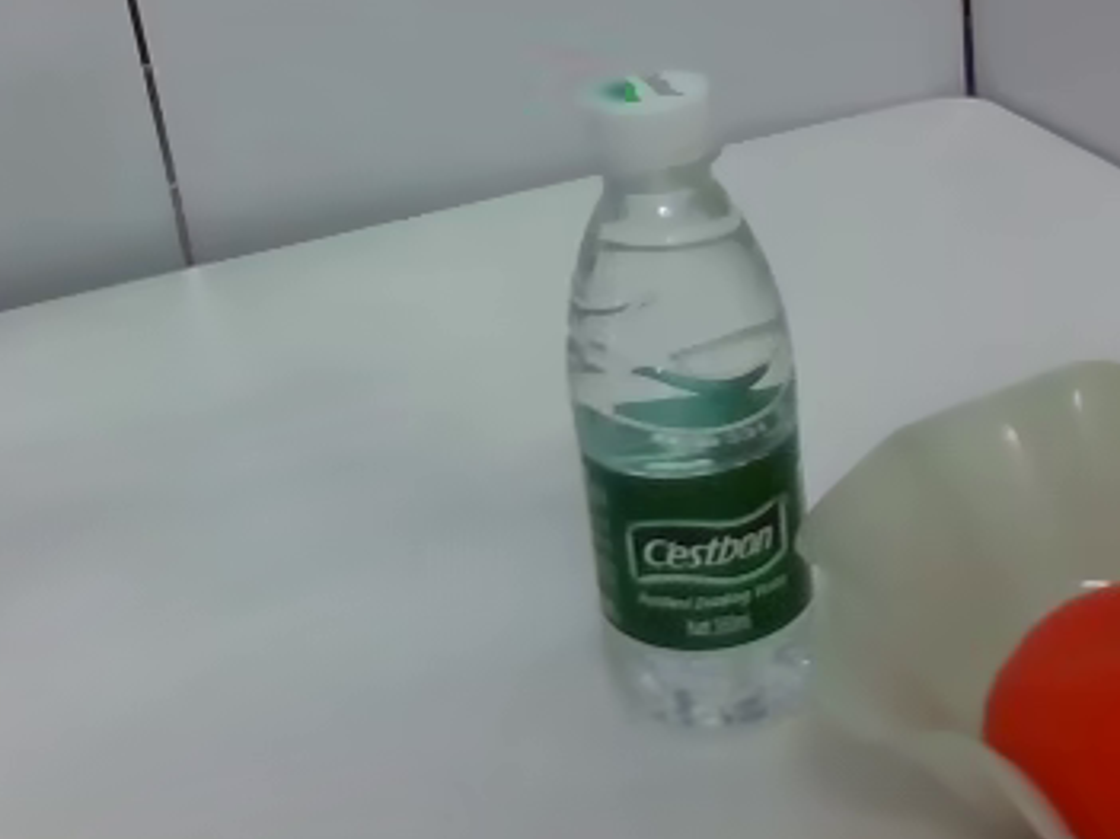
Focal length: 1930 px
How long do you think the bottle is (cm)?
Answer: 18.1 centimetres
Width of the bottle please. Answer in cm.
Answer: 5.9 centimetres
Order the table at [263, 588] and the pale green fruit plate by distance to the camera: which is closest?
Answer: the pale green fruit plate
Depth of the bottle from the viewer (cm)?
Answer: 50.0 centimetres
